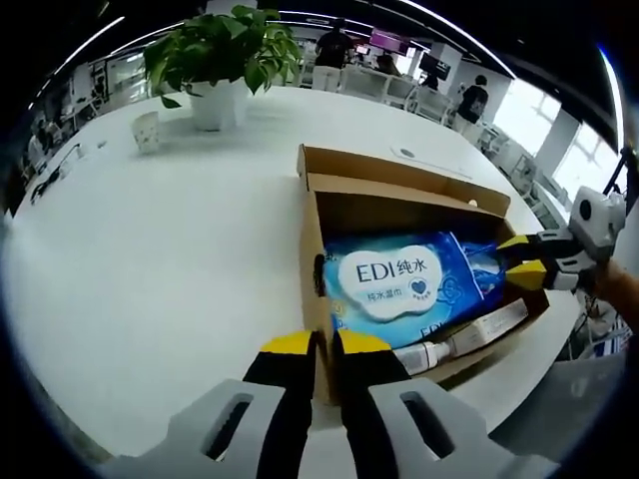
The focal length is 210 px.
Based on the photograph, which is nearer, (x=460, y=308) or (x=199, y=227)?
(x=460, y=308)

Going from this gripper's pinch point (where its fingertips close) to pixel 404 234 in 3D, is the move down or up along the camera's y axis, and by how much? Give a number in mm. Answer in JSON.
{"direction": "up", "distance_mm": 54}

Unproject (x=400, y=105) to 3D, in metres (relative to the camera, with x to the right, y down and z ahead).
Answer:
(0.955, -1.705, 2.211)

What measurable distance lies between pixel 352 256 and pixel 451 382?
0.188m

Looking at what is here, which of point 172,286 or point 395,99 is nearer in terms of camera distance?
point 172,286

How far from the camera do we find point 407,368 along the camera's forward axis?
0.145 meters

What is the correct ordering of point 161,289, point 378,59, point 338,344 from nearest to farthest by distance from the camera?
point 338,344 < point 161,289 < point 378,59

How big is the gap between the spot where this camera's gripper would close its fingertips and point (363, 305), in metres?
0.063

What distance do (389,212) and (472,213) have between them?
0.392 ft

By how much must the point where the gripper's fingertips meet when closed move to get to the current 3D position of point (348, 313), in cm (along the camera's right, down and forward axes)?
(2.1, 1.4, 4.6)

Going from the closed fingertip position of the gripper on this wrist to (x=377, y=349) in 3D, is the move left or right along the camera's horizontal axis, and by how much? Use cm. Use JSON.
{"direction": "right", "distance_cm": 2.5}

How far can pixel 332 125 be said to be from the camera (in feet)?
1.666

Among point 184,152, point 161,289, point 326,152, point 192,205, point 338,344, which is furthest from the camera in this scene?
point 184,152

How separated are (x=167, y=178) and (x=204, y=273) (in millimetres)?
214

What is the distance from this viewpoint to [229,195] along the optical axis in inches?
10.73

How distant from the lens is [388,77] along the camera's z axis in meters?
1.539

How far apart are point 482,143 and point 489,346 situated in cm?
494.8

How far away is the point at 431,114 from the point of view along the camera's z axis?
2.620 meters

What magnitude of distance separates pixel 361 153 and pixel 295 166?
0.166 metres

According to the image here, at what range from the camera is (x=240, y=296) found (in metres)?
0.190

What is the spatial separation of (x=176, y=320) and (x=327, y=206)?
18.6 cm

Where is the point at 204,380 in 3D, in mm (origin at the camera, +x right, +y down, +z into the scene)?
(-108, 126, 130)

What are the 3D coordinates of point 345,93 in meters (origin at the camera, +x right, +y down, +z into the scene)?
(0.201, -1.505, 1.824)

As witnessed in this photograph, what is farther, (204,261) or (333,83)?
(333,83)

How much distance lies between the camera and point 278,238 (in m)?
0.244

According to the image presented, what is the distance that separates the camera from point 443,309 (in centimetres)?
17.5

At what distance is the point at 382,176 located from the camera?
33.1 centimetres
